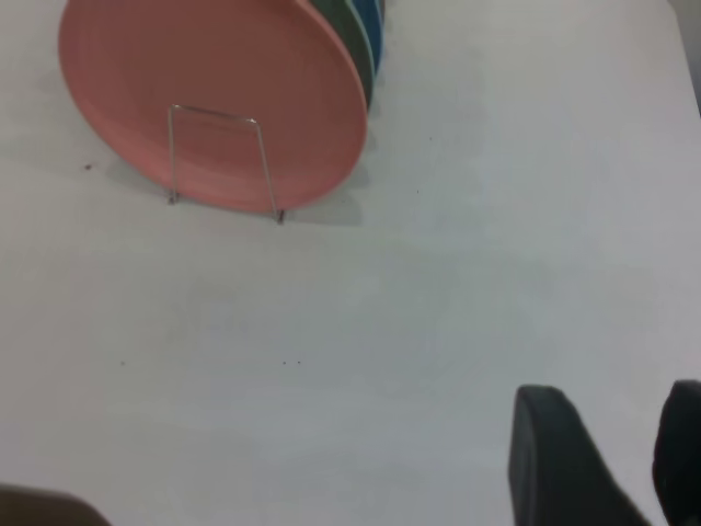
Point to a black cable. I can't tell, because I don't see any black cable.
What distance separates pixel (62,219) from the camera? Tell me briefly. I'd say 19.6 inches.
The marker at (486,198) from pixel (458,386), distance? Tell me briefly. I don't see any marker in this image.
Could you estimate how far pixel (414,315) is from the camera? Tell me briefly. Close to 18.8 inches.
